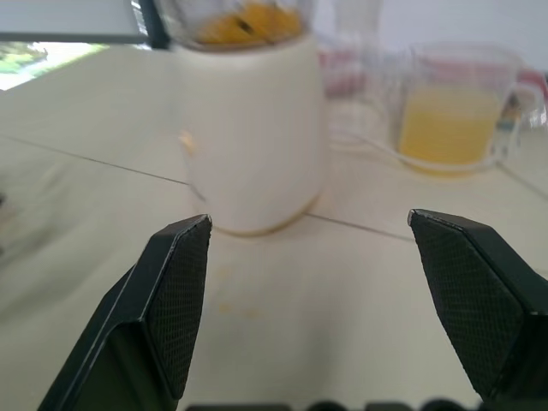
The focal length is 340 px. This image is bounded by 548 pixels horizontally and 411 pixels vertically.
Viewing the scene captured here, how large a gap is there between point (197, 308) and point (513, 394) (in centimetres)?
6.7

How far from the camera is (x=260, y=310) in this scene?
0.774 ft

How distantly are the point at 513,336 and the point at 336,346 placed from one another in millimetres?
159

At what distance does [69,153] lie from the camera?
0.406 m

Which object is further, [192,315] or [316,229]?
[316,229]

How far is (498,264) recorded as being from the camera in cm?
6.5

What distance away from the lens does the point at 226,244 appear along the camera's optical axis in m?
0.283

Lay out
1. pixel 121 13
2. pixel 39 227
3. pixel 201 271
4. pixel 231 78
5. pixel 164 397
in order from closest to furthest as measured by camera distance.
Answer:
pixel 164 397 → pixel 201 271 → pixel 231 78 → pixel 39 227 → pixel 121 13

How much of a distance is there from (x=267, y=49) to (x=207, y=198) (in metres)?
0.122

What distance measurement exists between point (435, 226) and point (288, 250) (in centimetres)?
19.2

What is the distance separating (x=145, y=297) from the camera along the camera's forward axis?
0.061 metres

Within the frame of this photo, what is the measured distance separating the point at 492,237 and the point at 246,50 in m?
0.192

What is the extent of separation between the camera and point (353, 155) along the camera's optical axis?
36.9 centimetres

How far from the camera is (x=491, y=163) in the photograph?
33.8cm

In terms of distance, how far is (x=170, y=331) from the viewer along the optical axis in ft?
0.219

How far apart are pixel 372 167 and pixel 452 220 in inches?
11.02

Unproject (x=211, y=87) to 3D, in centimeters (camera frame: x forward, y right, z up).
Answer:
(22.3, -3.9, 7.9)

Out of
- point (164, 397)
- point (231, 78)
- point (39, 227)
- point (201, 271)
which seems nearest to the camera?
point (164, 397)

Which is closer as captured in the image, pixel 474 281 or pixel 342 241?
pixel 474 281

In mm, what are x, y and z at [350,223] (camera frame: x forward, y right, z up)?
(295, 70, -14)

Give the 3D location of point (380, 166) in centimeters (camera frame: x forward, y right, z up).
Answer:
(35.2, 11.5, 4.2)

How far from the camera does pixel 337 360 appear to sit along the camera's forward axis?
0.653 feet

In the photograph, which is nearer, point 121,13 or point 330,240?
point 330,240
